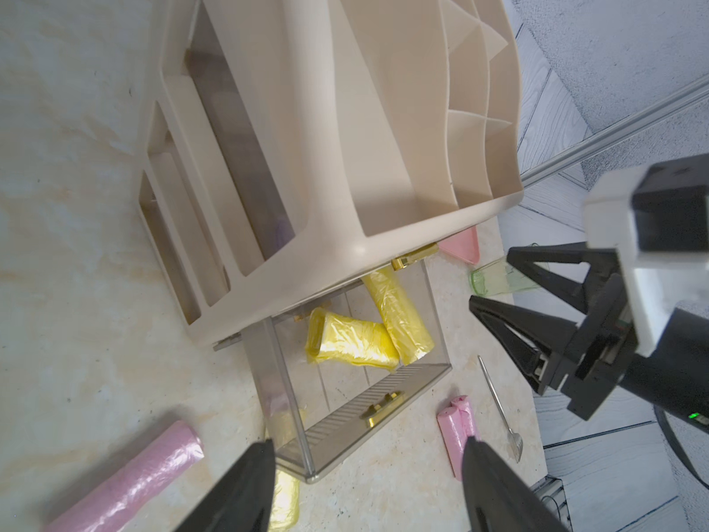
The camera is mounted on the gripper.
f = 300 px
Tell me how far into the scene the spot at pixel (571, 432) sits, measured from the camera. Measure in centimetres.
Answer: about 68 cm
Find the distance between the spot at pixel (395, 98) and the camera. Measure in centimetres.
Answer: about 17 cm
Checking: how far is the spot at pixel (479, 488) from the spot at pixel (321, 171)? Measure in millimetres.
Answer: about 98 mm
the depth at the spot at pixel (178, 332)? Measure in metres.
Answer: about 0.28 m
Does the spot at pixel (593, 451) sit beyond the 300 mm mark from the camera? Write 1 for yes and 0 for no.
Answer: 1
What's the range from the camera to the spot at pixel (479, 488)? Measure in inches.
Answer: about 3 in
